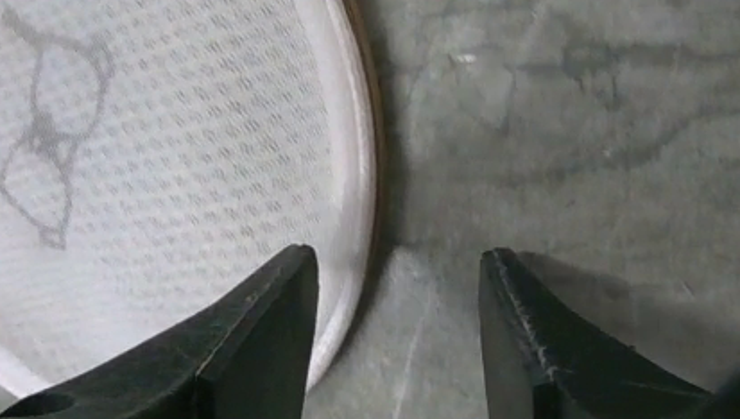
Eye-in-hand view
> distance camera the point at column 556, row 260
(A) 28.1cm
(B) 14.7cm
B
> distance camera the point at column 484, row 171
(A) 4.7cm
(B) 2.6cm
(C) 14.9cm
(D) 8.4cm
C
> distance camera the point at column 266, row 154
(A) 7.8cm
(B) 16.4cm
B
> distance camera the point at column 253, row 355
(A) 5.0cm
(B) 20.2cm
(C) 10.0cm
C
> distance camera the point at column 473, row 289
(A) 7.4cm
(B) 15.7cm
B
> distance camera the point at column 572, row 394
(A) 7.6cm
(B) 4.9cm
A
